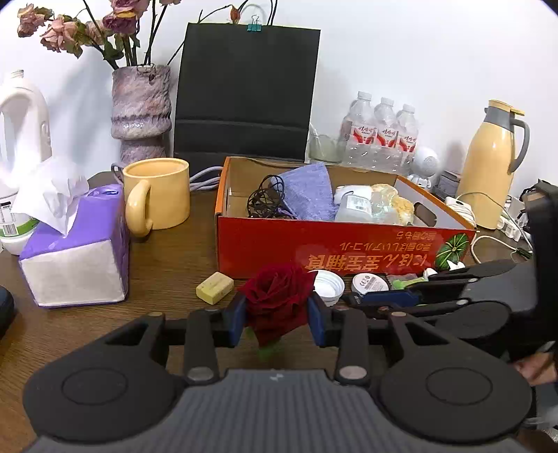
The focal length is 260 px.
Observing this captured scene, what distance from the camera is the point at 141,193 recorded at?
0.267 m

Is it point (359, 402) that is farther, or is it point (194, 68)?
point (194, 68)

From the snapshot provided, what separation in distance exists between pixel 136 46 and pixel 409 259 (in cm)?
55.9

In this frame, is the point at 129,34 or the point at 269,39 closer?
the point at 129,34

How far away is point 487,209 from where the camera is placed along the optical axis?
470 millimetres

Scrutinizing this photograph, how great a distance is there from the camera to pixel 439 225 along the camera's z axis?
35.2 centimetres

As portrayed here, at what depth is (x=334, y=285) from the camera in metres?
0.242

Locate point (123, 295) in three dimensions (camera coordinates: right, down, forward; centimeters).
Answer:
(-14.0, 5.6, 20.3)

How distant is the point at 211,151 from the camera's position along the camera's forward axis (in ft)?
1.543

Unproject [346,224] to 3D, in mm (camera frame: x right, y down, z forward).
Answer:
(64, -9, 239)

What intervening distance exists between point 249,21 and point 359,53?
10.33 inches

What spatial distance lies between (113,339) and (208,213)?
0.321 meters

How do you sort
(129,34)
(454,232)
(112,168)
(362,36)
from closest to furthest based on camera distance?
(454,232) < (129,34) < (112,168) < (362,36)

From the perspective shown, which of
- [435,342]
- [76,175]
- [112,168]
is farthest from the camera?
[112,168]

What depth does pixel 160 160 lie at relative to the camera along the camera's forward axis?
36.1cm

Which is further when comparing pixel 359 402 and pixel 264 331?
pixel 264 331

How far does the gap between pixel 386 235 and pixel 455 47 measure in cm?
68.8

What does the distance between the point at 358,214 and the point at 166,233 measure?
0.789 feet

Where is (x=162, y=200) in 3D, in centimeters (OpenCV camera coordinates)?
(-14.7, -4.3, 30.8)

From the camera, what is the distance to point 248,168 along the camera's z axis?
1.402 ft

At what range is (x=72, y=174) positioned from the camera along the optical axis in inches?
7.76

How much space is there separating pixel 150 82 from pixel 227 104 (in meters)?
0.161

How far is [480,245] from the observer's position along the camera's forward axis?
406 mm
